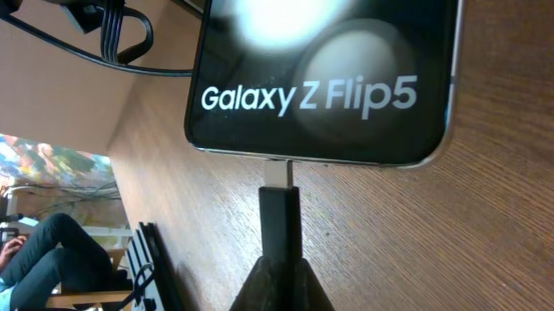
Work out how much farther the spot at pixel (500, 240) lies from the camera than the spot at pixel (327, 78) does. Tell me briefly.
Answer:
That's about 10.2 centimeters.
Work out how much farther the spot at pixel (386, 248) lies from the camera than the spot at pixel (335, 59) does. Tell me briefly.
Answer:
That's about 15.1 centimeters.
Work out how much farther the spot at pixel (36, 259) lies from the camera than the spot at pixel (466, 150) does. Tell me briefly.
Answer:
That's about 133.2 centimeters.
How far back from the lens is the spot at pixel (303, 276)? Tell me briefly.
Answer:
7.8 centimeters.
What distance separates the spot at pixel (303, 276) from the spot at pixel (36, 259)? Tell me briefly.
Answer:
Approximately 188.6 centimeters.
